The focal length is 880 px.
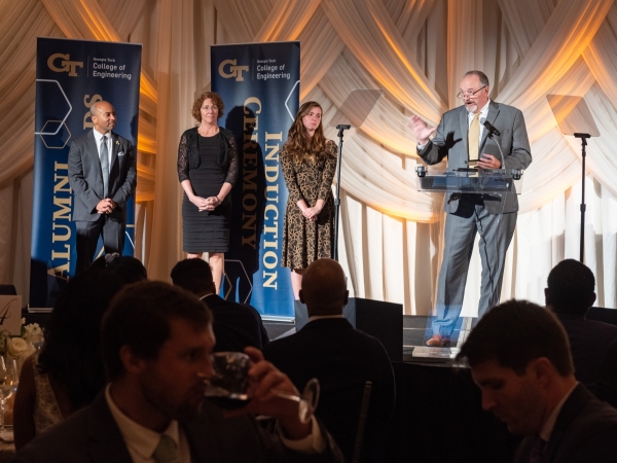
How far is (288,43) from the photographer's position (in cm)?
731

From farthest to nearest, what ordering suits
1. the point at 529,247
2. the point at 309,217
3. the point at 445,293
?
the point at 529,247, the point at 309,217, the point at 445,293

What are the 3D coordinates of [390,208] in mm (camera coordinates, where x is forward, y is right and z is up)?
(7893, 736, 208)

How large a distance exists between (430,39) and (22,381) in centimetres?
625

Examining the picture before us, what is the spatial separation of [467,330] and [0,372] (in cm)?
325

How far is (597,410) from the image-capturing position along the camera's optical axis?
1680mm

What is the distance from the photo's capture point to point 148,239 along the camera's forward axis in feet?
27.3

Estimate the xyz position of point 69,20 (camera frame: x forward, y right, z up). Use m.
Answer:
(8.16, -2.20, 1.95)

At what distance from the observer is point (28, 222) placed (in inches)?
333

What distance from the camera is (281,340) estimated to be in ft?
10.3

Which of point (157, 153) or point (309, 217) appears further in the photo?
point (157, 153)

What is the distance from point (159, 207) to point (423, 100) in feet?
8.34

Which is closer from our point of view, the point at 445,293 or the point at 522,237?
the point at 445,293

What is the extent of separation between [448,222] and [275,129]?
2519 millimetres

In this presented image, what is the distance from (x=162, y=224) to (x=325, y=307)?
16.2 ft

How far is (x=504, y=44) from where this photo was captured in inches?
310

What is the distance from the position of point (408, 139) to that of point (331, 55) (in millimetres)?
1029

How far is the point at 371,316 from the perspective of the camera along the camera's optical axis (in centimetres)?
474

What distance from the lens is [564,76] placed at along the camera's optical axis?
7.65m

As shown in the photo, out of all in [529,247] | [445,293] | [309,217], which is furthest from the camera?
[529,247]

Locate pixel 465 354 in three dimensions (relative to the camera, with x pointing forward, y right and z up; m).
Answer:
(1.79, 0.32, -0.25)

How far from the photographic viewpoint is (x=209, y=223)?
7.06 metres
